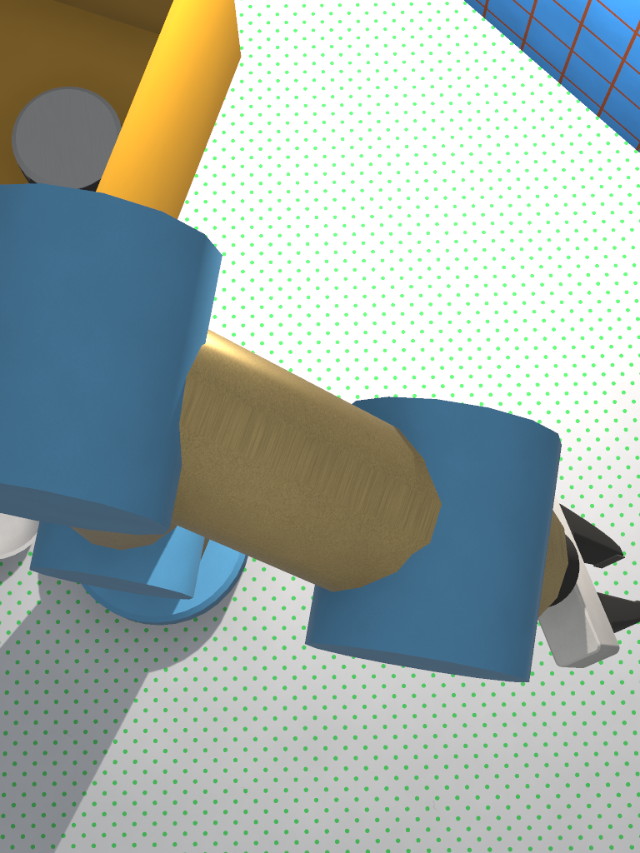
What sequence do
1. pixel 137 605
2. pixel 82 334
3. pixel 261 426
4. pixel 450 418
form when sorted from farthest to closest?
pixel 137 605, pixel 450 418, pixel 261 426, pixel 82 334

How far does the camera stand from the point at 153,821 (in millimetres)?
1013

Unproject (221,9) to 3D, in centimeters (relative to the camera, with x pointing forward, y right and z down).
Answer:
(101.8, -7.1, -30.0)

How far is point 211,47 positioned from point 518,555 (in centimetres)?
55.7

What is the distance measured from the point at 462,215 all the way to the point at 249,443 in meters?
0.601

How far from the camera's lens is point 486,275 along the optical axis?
1098 mm

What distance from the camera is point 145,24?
3.701 ft

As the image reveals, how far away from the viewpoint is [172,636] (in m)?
1.040

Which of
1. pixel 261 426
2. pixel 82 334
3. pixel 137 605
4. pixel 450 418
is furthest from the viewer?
pixel 137 605

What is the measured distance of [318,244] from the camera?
1.103 meters

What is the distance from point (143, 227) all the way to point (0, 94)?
2.193 feet

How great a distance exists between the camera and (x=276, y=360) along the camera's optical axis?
1.084 metres

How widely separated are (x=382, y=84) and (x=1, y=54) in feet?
1.007

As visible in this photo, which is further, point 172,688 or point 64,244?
point 172,688

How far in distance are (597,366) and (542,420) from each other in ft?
0.199

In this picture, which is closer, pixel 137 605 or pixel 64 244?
pixel 64 244

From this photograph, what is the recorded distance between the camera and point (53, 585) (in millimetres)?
1048

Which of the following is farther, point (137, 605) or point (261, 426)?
point (137, 605)

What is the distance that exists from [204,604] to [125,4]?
472mm

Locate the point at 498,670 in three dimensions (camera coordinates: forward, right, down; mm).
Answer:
(598, 76, 103)

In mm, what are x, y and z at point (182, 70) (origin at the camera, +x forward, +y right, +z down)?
(969, -94, -244)

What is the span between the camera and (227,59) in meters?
1.093

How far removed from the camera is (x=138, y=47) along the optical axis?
113.5 centimetres
